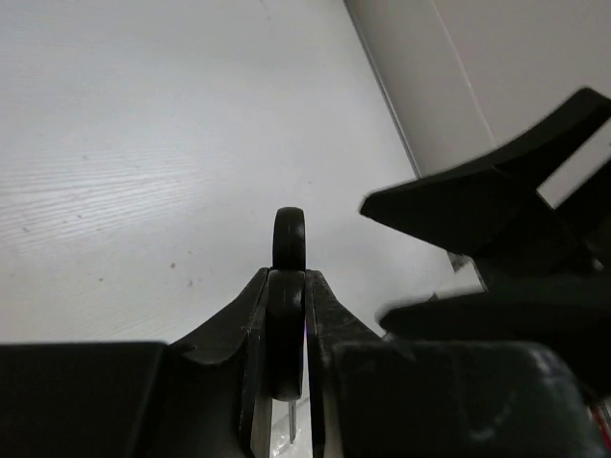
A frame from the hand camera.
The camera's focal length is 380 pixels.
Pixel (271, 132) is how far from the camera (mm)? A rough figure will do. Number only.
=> 546
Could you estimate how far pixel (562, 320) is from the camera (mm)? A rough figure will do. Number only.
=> 125
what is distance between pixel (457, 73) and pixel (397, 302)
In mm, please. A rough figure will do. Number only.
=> 476
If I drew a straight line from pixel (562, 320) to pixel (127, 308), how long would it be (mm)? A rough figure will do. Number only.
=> 343
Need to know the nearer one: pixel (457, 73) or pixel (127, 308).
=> pixel (127, 308)
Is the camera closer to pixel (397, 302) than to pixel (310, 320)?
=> No
